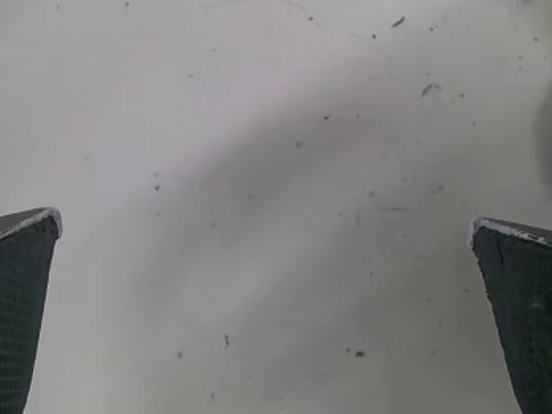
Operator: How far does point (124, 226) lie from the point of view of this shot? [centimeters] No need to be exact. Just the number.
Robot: 15
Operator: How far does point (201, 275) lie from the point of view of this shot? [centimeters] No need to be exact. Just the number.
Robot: 14
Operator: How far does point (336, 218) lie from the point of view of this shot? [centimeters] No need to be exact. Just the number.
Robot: 14
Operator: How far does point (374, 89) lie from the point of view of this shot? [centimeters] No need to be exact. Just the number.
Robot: 15
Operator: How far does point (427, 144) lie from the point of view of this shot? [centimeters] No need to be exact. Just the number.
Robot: 14
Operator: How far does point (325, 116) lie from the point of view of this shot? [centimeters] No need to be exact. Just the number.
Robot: 15
